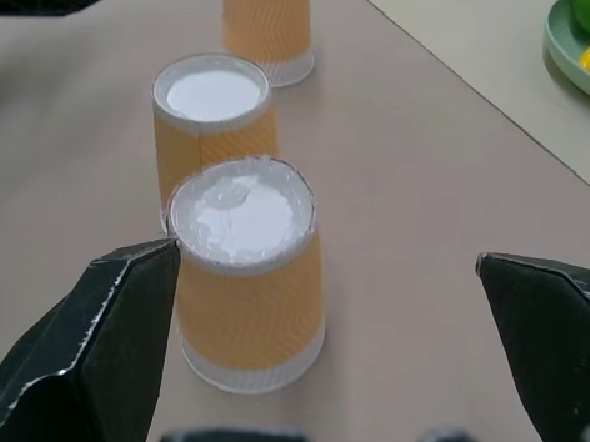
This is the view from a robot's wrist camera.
| camera depth of pixel 306,406 | 22.3 centimetres |
| depth of pixel 93,372 | 6.0 centimetres |
| camera range to pixel 348,31 | 44.0 centimetres |
| sensor-to-pixel 251,15 distance | 33.3 centimetres |
| pixel 419,251 camera depth | 28.0 centimetres |
